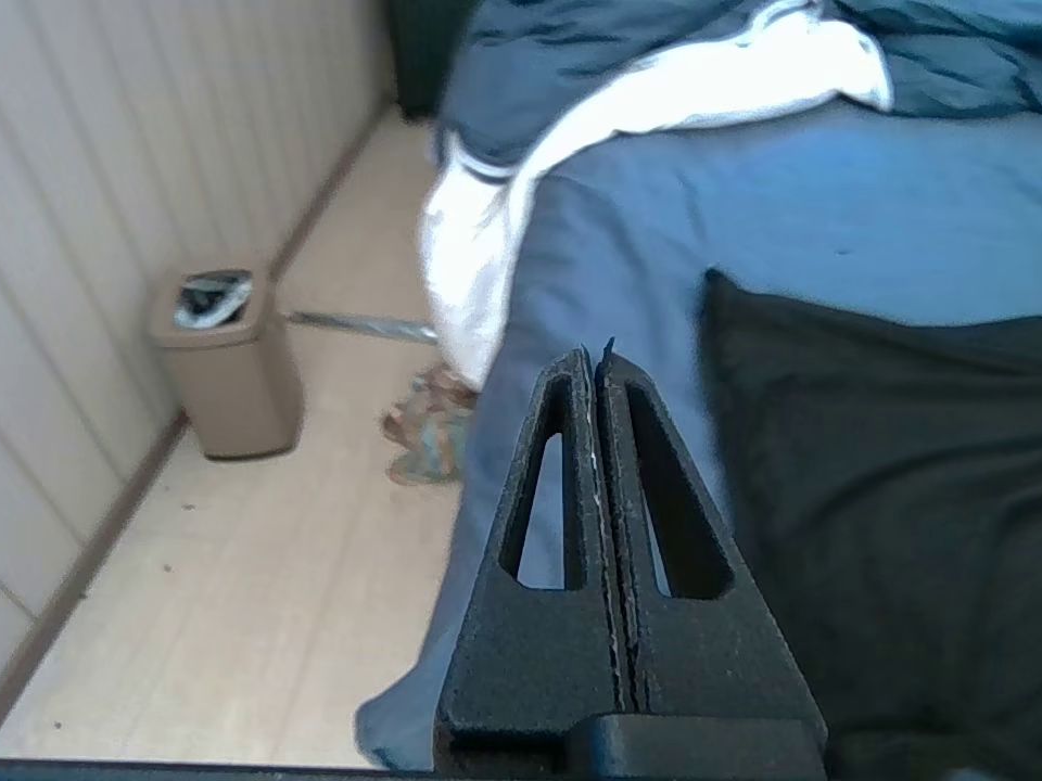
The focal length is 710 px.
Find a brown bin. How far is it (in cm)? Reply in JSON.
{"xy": [231, 365], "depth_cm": 111.8}
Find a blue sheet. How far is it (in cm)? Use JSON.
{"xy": [912, 220], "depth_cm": 75.6}
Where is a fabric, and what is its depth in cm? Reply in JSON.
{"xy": [805, 58], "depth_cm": 91.0}
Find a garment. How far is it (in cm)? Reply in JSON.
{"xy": [975, 464], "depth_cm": 49.9}
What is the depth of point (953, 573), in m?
0.440
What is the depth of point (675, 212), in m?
0.757
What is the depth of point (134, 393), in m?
1.165
